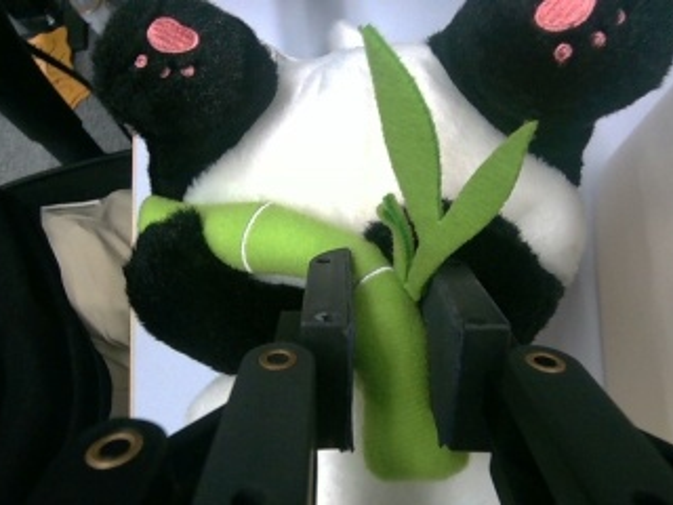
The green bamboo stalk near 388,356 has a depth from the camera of 3.6 inches.
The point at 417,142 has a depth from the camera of 3.5 inches.
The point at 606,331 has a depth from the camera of 8.1 inches.
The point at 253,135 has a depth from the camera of 5.4 inches.
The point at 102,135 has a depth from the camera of 42.9 inches.
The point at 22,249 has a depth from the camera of 13.4 inches.
